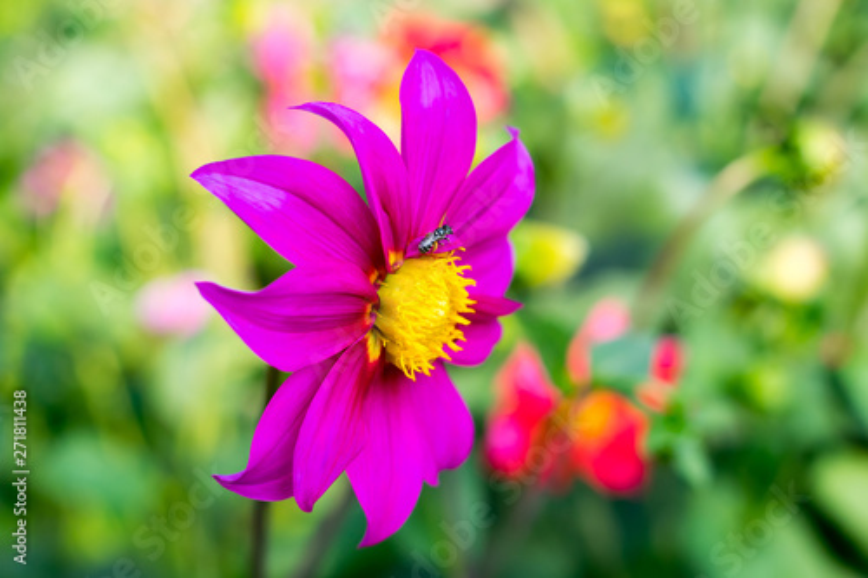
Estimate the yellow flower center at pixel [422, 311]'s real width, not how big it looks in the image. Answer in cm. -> 3.0 cm
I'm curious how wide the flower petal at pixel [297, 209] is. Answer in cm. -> 2.0 cm
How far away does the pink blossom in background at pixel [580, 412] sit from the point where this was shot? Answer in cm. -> 48.2 cm
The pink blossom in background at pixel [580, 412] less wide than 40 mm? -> No
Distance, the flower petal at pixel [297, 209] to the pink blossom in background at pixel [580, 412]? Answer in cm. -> 23.4 cm
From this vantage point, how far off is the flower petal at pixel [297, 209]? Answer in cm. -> 27.4 cm
